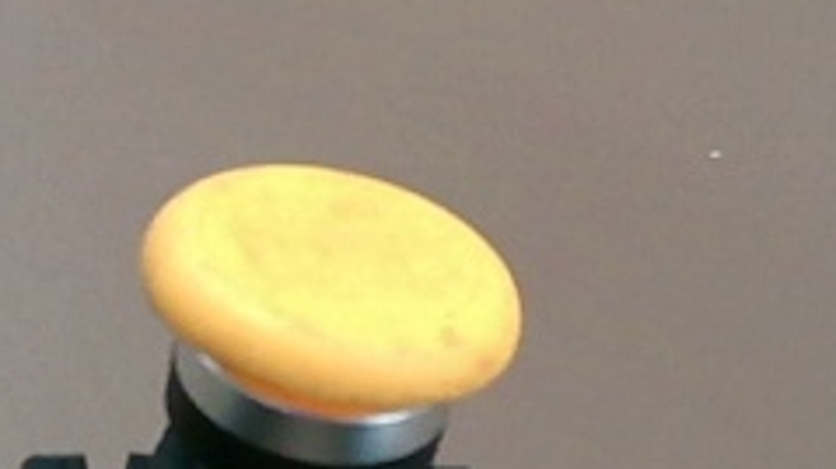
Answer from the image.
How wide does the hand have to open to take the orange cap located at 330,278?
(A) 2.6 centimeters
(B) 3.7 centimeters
(B)
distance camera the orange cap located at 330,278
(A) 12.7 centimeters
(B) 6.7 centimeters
(A)
